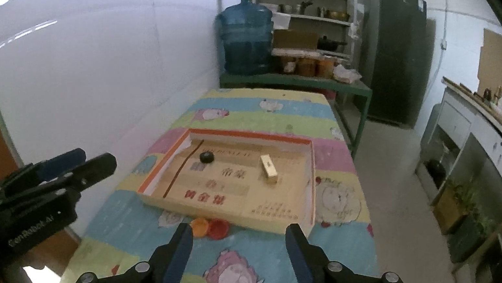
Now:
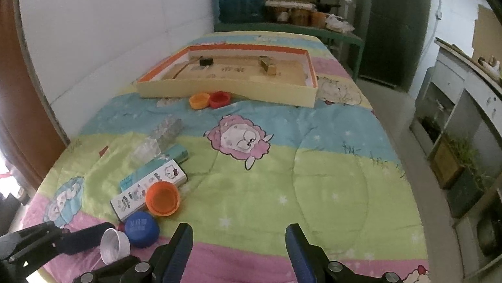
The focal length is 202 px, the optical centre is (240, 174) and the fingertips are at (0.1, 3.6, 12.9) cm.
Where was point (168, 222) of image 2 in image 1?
out of view
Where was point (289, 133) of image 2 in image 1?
[279, 276]
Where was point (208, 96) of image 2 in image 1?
[207, 224]
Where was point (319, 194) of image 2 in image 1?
out of view
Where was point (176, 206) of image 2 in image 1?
out of view
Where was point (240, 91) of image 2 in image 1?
[238, 222]
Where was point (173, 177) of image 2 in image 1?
out of view
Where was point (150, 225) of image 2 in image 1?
out of view
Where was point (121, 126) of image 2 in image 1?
[128, 241]
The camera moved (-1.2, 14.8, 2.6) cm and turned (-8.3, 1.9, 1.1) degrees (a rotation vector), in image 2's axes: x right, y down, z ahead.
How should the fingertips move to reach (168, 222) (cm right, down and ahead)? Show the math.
Match in image 1: out of view, so can't triangulate
Depth ≈ 16.2 cm
Right of the camera ≈ -6.2 cm
Down from the camera ≈ 4.1 cm
From the fingertips = (right, down, depth) − fingertips = (-6.2, 4.1, 16.2) − (0.1, 3.6, 12.9) = (-6.3, 0.5, 3.3) cm
Between the fingers? no
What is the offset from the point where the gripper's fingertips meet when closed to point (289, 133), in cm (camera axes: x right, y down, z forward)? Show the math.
Match in image 1: (279, 276)
Lens distortion: too large to triangulate
Depth ≈ 23.3 cm
Right of the camera ≈ 5.9 cm
Down from the camera ≈ -4.9 cm
From the fingertips = (right, down, depth) − fingertips = (5.9, -4.9, 23.3) − (0.1, 3.6, 12.9) = (5.8, -8.5, 10.4) cm
Between the fingers? no
